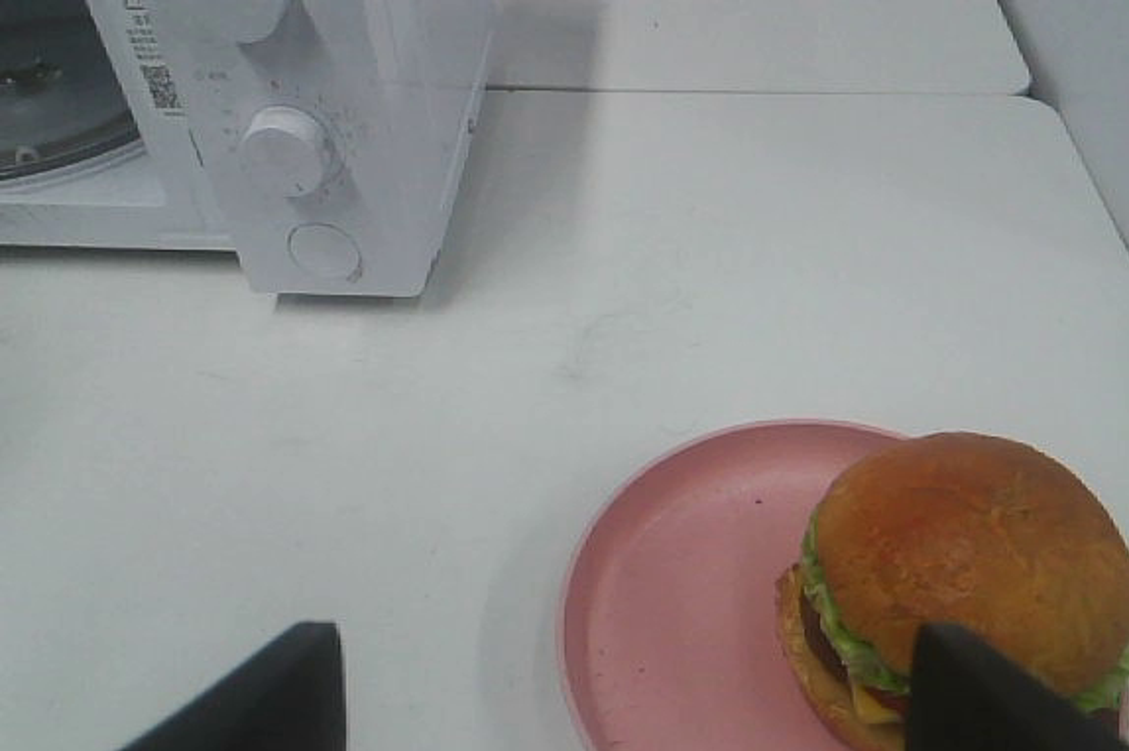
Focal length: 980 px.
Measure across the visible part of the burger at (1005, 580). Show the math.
Physical span ≈ 12.5 cm
Edges: (782, 640), (1126, 548)
Span in the image = √((1126 − 782)² + (640 − 548)²) = 356 px
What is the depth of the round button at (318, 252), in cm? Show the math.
Physical span ≈ 3.6 cm
Edges: (290, 252), (358, 252)
Span in the image = 358 − 290 = 68 px
Distance = focal length × physical span ÷ span in the image = 980 × 3.6 ÷ 68 = 51.9 cm
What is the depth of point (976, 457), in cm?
33.1
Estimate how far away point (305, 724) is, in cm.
10.3
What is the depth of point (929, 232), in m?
0.59
